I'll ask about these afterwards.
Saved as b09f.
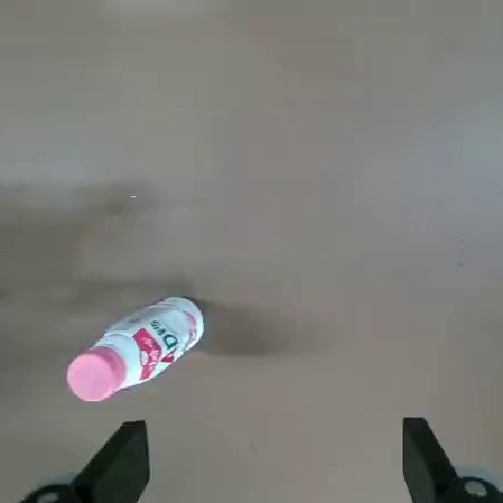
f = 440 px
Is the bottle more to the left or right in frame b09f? left
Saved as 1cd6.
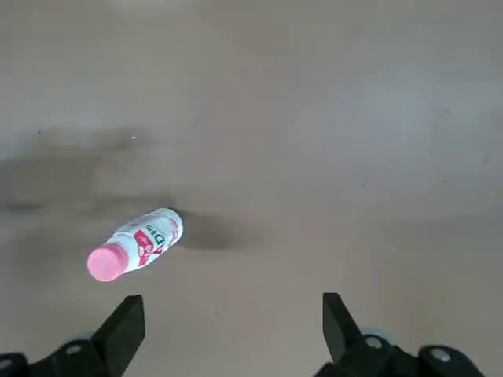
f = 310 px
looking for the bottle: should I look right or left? left
